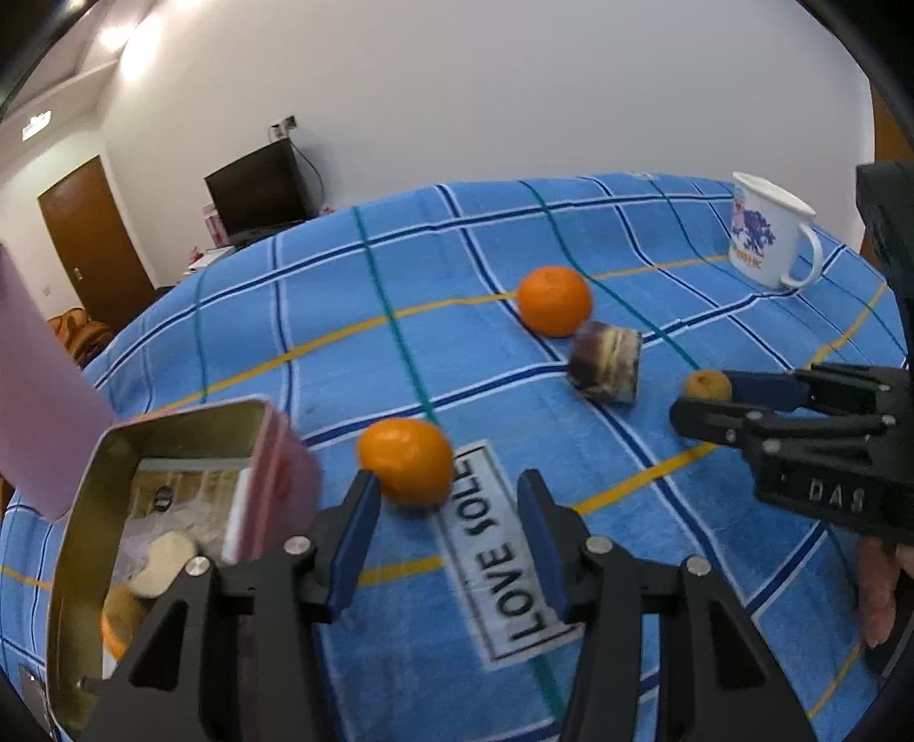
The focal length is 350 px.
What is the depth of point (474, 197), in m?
0.266
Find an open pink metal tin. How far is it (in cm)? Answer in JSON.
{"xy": [172, 423], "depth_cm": 13.8}
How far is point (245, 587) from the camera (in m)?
0.062
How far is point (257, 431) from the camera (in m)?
0.144
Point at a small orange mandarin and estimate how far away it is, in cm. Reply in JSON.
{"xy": [407, 461], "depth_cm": 12.6}
